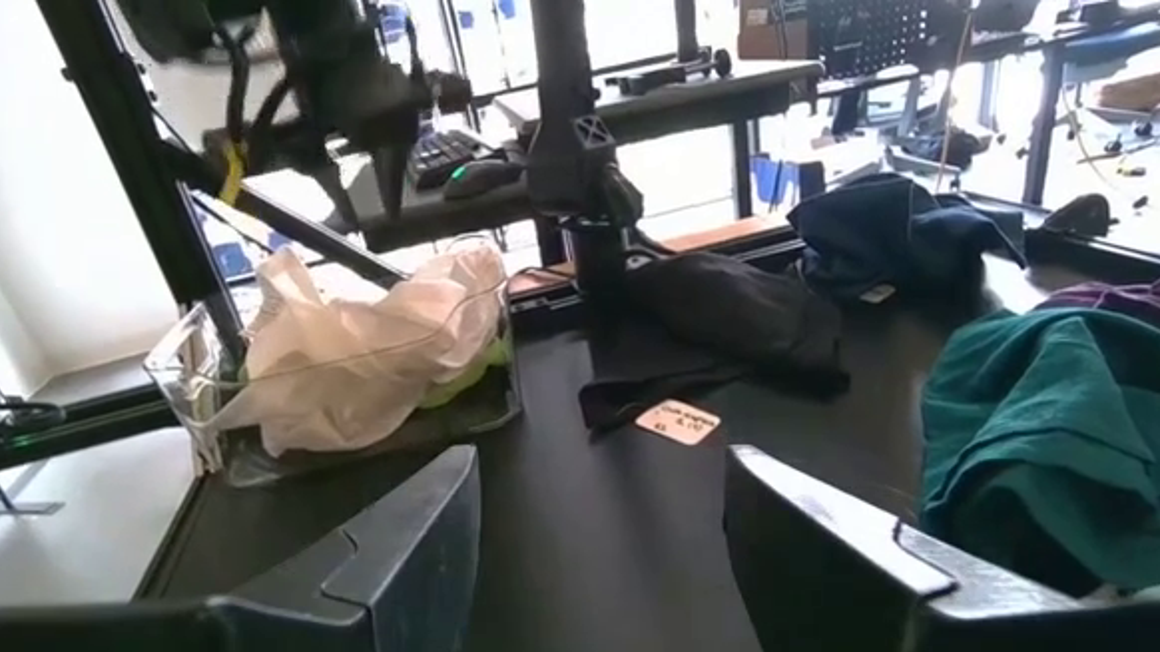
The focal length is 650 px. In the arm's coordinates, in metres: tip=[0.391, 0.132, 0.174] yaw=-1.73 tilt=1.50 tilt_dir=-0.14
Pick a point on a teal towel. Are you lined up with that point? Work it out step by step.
Teal towel: pixel (1049, 381)
Spot straight below the gripper: below the picture
Offset right in the picture ≈ 0.211 m
Offset up in the picture ≈ 0.186 m
Picture right, in the arm's axes = (cos(yaw), sin(yaw)) = (cos(-1.73), sin(-1.73)) = (-0.159, -0.987)
Picture up, in the arm's axes = (-sin(yaw), cos(yaw)) = (0.987, -0.159)
Move = offset right × picture right + offset up × picture up = 0.211 × (-0.159, -0.987) + 0.186 × (0.987, -0.159) = (0.150, -0.238) m
Goal = tip + move = (0.391, 0.132) + (0.150, -0.238) = (0.541, -0.106) m
Distance to move = √(0.150² + (-0.238)²) = 0.281 m
Lined up (within 0.02 m)? 0.281 ≥ 0.02, so no
